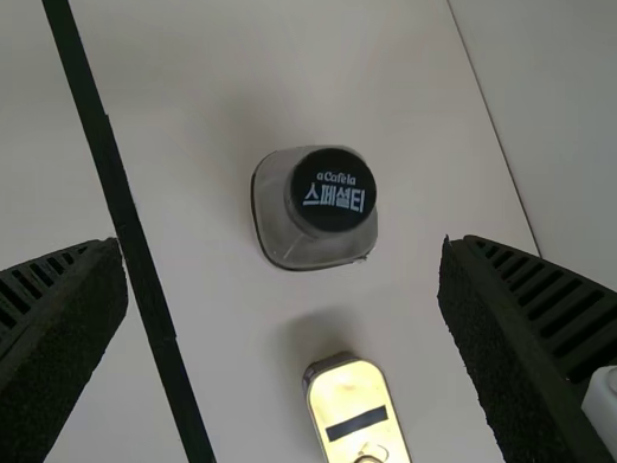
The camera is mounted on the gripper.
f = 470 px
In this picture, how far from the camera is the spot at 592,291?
The distance between the lens and the spot at 592,291 is 8.3 centimeters.
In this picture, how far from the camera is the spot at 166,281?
The distance between the lens and the spot at 166,281 is 34.7 centimeters.
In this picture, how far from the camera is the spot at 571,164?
The distance between the lens and the spot at 571,164 is 33.1 centimeters.
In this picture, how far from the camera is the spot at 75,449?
The distance between the lens and the spot at 75,449 is 32.9 centimeters.
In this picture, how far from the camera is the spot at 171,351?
The distance between the lens and the spot at 171,351 is 34.4 centimeters.
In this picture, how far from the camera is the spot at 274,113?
The distance between the lens and the spot at 274,113 is 36.9 centimeters.
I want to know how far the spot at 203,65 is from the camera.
The estimated depth of the spot at 203,65 from the camera is 36.5 centimeters.
